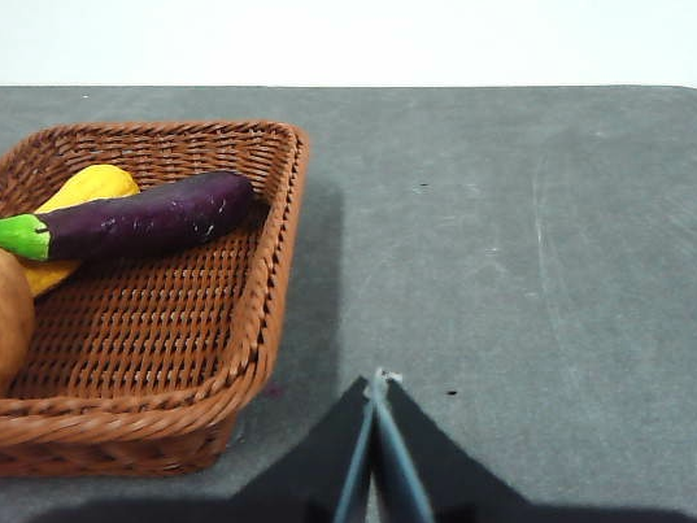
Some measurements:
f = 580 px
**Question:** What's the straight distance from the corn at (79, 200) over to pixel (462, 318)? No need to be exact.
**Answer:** About 23cm

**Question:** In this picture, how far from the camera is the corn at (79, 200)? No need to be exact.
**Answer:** About 34cm

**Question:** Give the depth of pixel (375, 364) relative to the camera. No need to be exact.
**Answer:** About 31cm

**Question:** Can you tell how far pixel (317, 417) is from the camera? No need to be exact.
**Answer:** About 28cm

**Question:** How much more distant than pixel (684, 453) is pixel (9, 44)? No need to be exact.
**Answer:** About 44cm

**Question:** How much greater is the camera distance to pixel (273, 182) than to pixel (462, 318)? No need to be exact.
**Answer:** About 7cm

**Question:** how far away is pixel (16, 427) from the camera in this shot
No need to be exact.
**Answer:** About 19cm

